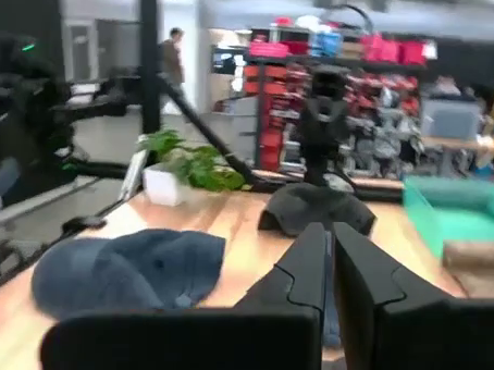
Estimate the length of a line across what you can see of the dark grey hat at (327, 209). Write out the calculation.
Actual size ≈ 17.3 cm
Edges: (264, 209), (368, 209)
Size in the image = 368 − 264 = 104 px
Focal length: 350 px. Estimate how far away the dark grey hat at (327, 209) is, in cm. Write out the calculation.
Depth = focal length × actual size / size in the image = 350 × 17.3 / 104 = 58.2 cm
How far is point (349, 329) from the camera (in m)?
0.081
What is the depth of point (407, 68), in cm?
224.7
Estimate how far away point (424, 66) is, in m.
2.233
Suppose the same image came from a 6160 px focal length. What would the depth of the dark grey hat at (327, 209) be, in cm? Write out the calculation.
Depth = focal length × actual size / size in the image = 6160 × 17.3 / 104 = 1024.7 cm
